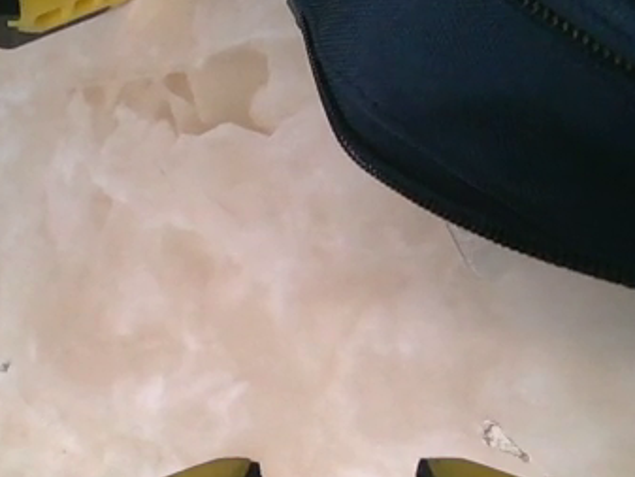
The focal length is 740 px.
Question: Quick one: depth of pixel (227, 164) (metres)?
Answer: 0.224 metres

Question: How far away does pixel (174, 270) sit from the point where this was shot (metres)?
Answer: 0.232 metres

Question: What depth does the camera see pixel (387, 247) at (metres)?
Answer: 0.196 metres

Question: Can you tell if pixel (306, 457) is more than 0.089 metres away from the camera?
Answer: yes

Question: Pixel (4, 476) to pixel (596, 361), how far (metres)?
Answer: 0.205 metres

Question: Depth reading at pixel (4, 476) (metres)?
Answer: 0.264 metres

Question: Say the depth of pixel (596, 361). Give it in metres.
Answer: 0.168 metres

